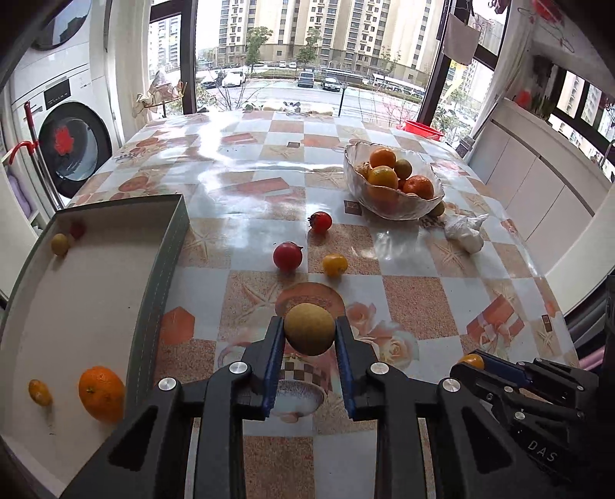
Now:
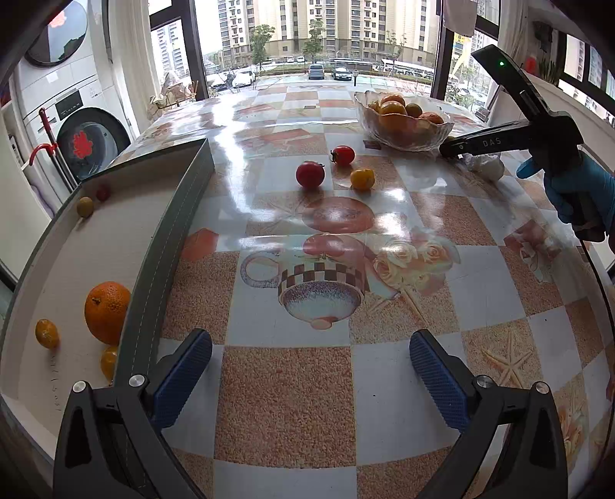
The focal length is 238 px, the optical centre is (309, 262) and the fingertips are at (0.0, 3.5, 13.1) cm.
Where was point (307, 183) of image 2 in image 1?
[283, 266]
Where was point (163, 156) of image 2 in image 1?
[140, 204]
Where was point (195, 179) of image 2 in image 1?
[171, 249]
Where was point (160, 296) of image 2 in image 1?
[146, 384]
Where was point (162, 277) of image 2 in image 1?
[146, 365]
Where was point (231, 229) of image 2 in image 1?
[207, 313]
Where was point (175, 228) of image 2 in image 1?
[153, 312]
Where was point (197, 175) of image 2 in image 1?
[173, 243]
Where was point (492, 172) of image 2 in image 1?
[470, 246]
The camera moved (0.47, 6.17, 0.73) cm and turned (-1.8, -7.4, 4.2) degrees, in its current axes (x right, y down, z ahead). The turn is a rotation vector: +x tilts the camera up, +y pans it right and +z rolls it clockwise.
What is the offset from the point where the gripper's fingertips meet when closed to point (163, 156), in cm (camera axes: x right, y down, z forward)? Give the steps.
Same point in image 1: (140, 204)
Lens distortion: too large to triangulate
Depth ≈ 20.1 cm
Right of the camera ≈ -15.6 cm
Down from the camera ≈ -11.4 cm
From the fingertips = (right, down, depth) − fingertips = (-15.6, -11.4, 20.1) − (0.0, 3.5, 13.1) = (-15.6, -14.9, 7.0) cm
If I closed now, would that point be between the fingertips? no
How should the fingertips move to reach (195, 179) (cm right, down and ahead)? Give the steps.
Same point in image 1: (171, 249)
Lens distortion: too large to triangulate
Depth ≈ 17.3 cm
Right of the camera ≈ -9.5 cm
Down from the camera ≈ -6.9 cm
From the fingertips = (right, down, depth) − fingertips = (-9.5, -6.9, 17.3) − (0.0, 3.5, 13.1) = (-9.5, -10.4, 4.2) cm
If I closed now, would that point be between the fingertips? no
